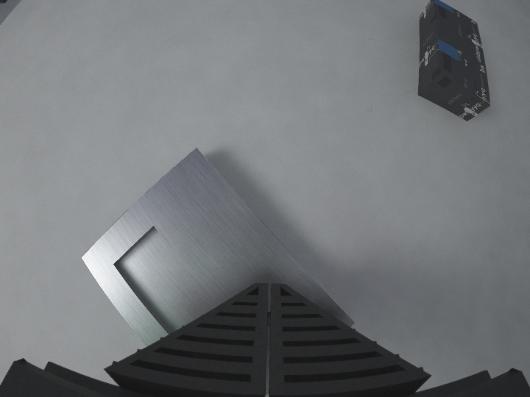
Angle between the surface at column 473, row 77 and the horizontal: 0 degrees
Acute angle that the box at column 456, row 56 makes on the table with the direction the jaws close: 73 degrees
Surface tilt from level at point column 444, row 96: 90 degrees
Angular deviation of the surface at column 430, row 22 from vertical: 0 degrees
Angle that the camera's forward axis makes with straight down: 9 degrees
